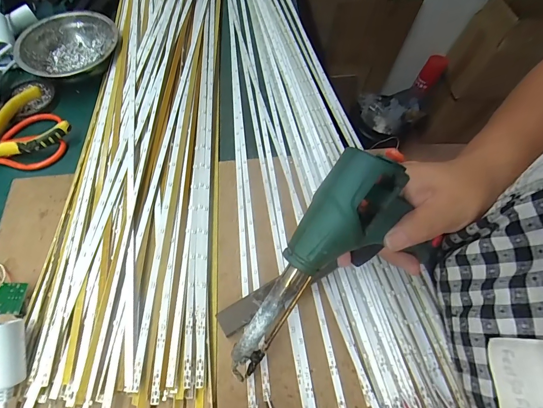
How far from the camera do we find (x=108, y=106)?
337mm

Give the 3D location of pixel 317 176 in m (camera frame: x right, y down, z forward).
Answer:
(0.049, -0.030, 0.347)

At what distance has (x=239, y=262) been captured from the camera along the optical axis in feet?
0.979

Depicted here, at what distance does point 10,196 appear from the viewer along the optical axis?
0.987 ft

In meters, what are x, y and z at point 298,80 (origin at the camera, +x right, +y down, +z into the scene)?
(0.032, -0.157, 0.396)

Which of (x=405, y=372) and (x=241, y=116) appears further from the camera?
(x=241, y=116)

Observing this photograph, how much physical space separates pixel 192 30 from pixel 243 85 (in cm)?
10.6

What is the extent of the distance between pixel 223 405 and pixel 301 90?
343 mm

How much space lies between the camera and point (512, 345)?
0.201 m

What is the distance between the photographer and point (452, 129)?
1111 millimetres

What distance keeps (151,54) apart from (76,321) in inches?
12.15

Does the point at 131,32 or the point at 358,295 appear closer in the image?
the point at 358,295

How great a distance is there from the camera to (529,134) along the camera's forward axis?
0.269 metres

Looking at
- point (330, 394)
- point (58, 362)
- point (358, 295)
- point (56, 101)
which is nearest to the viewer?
point (58, 362)

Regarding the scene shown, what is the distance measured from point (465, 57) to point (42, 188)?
1.083 m

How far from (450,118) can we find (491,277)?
99.6cm

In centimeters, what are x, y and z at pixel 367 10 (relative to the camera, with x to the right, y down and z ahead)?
(23.0, -47.4, 78.2)

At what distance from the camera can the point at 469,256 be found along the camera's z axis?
23.1 cm

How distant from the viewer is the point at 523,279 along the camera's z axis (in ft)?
0.661

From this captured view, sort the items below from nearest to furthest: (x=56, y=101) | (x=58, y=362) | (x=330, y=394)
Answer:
(x=58, y=362) < (x=330, y=394) < (x=56, y=101)

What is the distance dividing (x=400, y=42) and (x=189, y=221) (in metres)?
0.996

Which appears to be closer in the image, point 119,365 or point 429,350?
point 119,365

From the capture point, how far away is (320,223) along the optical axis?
202 millimetres
